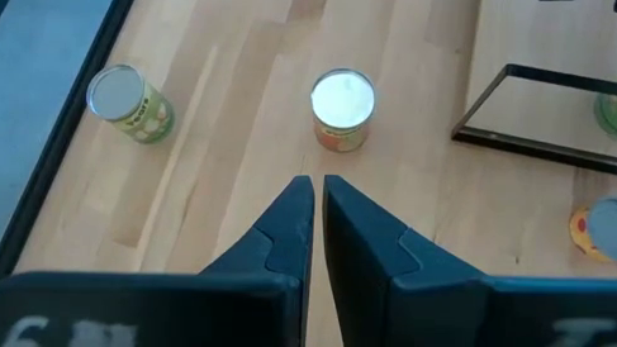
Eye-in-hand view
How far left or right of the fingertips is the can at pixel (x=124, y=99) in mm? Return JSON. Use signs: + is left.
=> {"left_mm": 181}
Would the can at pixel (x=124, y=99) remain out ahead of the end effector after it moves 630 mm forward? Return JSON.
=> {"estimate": false}
